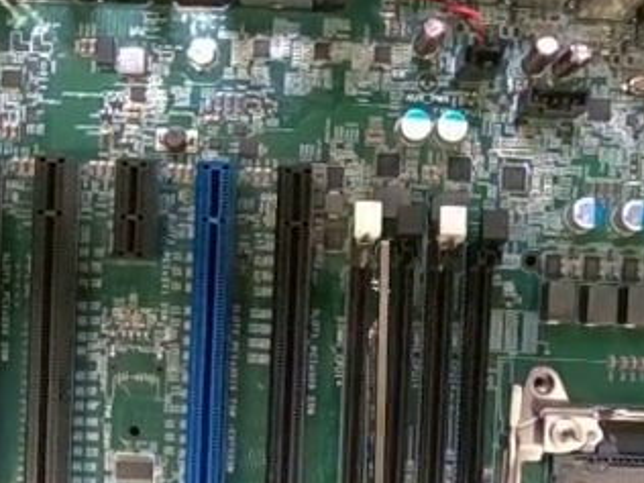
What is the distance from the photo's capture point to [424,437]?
205 mm

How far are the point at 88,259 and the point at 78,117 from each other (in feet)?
0.12

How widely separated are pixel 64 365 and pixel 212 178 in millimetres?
62

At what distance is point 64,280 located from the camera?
20.6cm

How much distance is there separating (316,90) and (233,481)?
10.5 centimetres

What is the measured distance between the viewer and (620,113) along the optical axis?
8.61 inches

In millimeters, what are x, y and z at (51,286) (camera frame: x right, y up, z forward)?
(-68, -11, 201)

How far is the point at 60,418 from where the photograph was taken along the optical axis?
201 mm

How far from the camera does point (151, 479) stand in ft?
0.67

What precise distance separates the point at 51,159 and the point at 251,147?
1.99 inches

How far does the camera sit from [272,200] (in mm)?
213

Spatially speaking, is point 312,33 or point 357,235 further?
point 312,33

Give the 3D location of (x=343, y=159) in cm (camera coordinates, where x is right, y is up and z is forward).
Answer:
(0.6, 2.1, 21.5)

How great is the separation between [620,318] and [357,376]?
0.07m

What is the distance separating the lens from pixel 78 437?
0.21 m

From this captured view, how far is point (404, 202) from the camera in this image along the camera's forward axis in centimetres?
21.2

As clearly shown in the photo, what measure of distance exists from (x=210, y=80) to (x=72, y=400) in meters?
0.09

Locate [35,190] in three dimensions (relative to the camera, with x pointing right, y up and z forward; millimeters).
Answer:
(-72, 13, 204)

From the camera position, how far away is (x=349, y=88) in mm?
217
